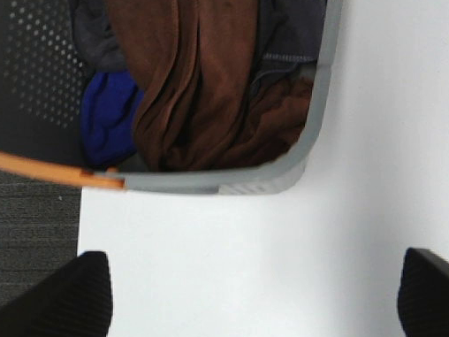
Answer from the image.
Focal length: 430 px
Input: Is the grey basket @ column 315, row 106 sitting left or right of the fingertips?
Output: Right.
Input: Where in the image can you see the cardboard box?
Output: I don't see the cardboard box anywhere in the frame.
